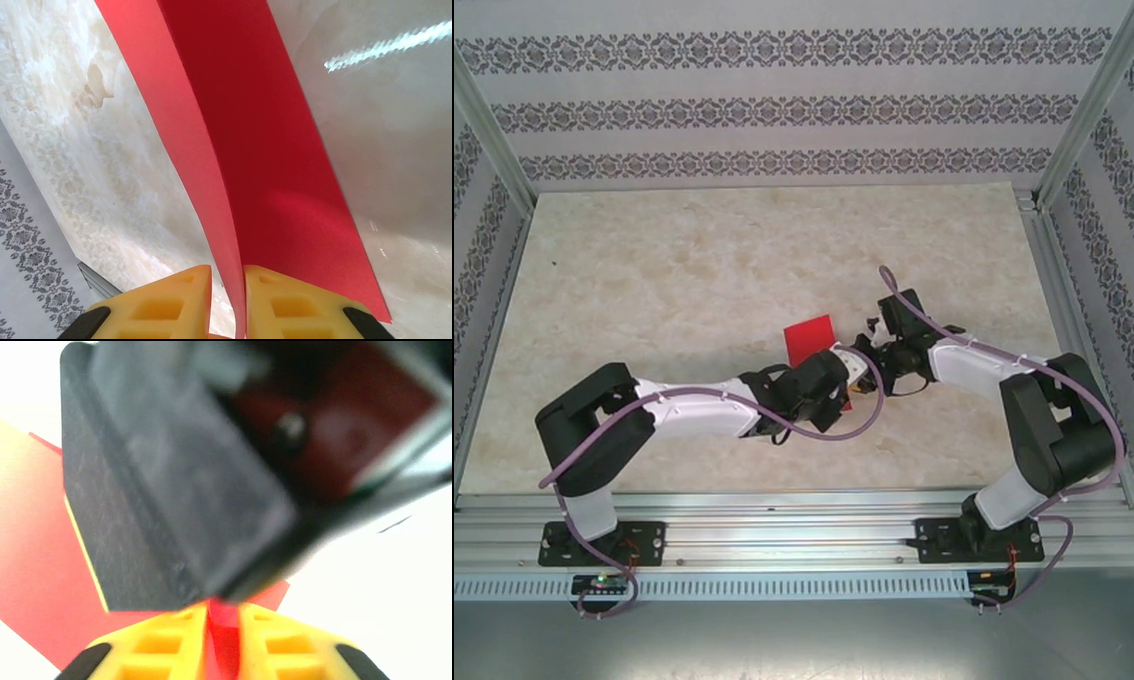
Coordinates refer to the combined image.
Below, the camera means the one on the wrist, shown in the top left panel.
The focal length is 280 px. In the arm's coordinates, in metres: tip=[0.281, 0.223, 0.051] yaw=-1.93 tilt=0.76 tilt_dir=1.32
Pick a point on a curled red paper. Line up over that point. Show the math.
Curled red paper: at (282, 141)
Where the gripper would land: (292, 219)
Gap right in the image ≈ -0.009 m
Gap up in the image ≈ 0.034 m
Image right, in the arm's axes = (cos(yaw), sin(yaw)) = (cos(-1.93), sin(-1.93)) = (-0.352, -0.936)
Image up, in the arm's axes = (-sin(yaw), cos(yaw)) = (0.936, -0.352)
Move = gap right × image right + gap up × image up = -0.009 × (-0.352, -0.936) + 0.034 × (0.936, -0.352) = (0.035, -0.004) m
New position = tip + move = (0.281, 0.223) + (0.035, -0.004) = (0.316, 0.219) m
Distance to move = √(0.035² + (-0.004)²) = 0.035 m
Lined up before moving (within 0.02 m)? 0.035 ≥ 0.02, so no
